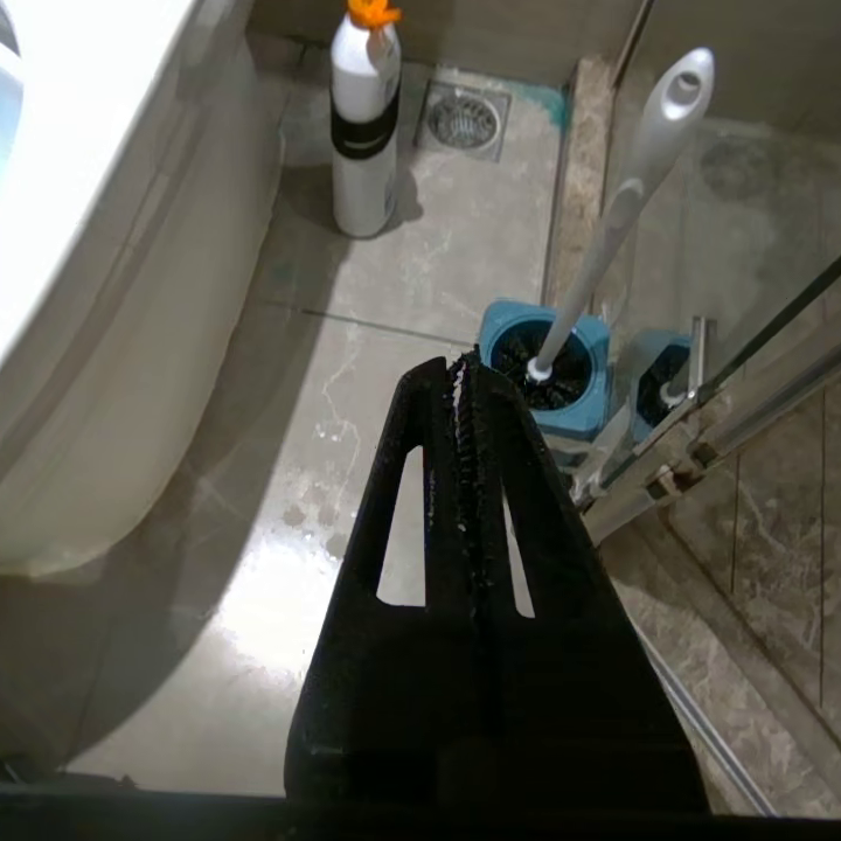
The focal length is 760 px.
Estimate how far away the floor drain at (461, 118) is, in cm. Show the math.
Actual size ≈ 9.7 cm
Opposite edges: (422, 111), (504, 127)
Size in pixels = √((504 - 422)² + (127 - 111)²) = 84 px
Distance = focal length × actual size / size in pixels = 760 × 9.7 / 84 = 87.8 cm
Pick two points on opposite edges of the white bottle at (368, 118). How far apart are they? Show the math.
Actual size ≈ 5.7 cm
Opposite edges: (331, 118), (396, 118)
Size in pixels = 396 - 331 = 65 px
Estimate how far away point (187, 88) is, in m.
0.41
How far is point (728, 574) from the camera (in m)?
0.67
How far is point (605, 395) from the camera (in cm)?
56.1
